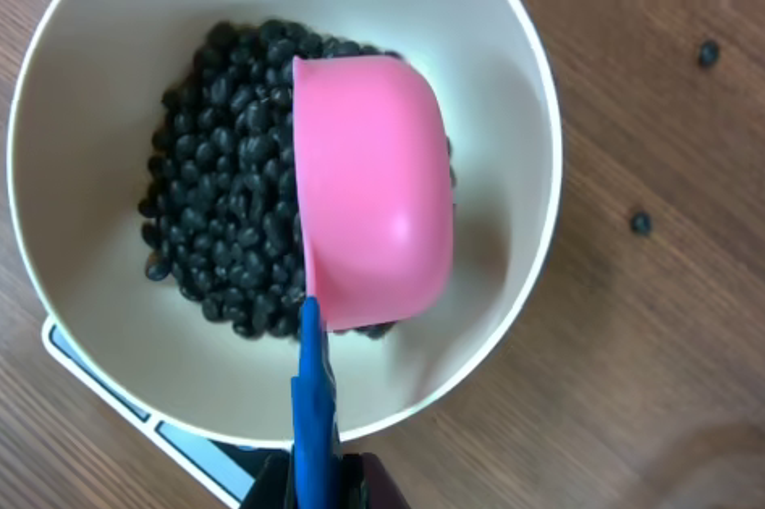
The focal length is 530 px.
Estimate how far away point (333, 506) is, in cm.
7.5
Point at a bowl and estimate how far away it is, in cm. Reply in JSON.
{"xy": [112, 47], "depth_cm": 18.0}
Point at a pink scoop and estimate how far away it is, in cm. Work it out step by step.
Pixel: (371, 155)
Edge pixels: (298, 196), (451, 182)
Apparent size = √((451 - 298)² + (196 - 182)²) = 154 px
Physical size ≈ 3.8 cm
Distance from the camera = focal length · physical size / apparent size = 530 · 3.8 / 154 = 13.1 cm
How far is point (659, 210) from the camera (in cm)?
23.2
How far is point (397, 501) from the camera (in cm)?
7.4
